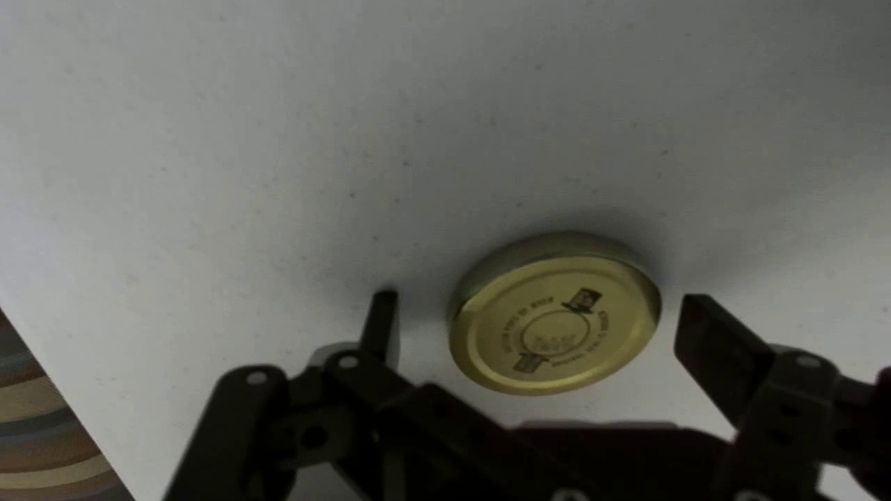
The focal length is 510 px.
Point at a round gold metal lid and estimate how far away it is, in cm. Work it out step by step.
Pixel: (555, 303)
Edge pixels: (451, 345), (652, 282)
Size in pixels = √((652 - 451)² + (345 - 282)²) = 211 px
Real size ≈ 6.2 cm
Depth = focal length × real size / size in pixels = 510 × 6.2 / 211 = 15.0 cm
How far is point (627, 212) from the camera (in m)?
0.141
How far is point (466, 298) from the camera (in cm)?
14.8
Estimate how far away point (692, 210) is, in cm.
14.2
